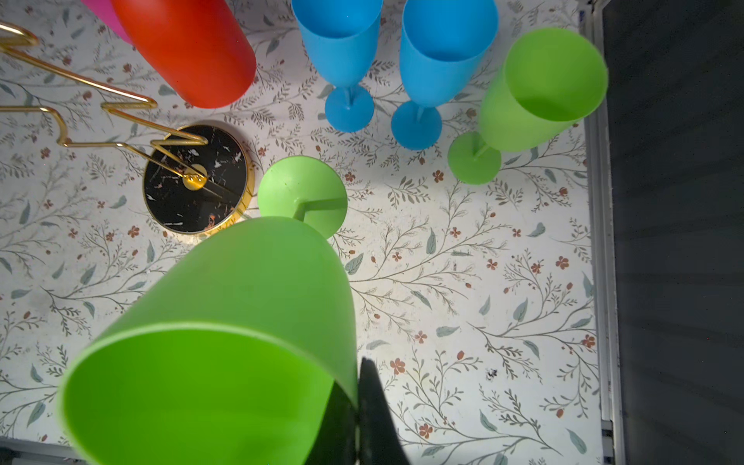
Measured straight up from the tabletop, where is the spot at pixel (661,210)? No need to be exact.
approximately 2 centimetres
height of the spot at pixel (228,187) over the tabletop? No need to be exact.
approximately 2 centimetres
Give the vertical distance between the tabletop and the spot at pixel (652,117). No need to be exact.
approximately 2 centimetres
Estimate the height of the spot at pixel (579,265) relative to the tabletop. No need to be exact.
approximately 0 centimetres
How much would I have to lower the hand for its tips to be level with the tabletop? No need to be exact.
approximately 26 centimetres
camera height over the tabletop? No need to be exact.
approximately 36 centimetres
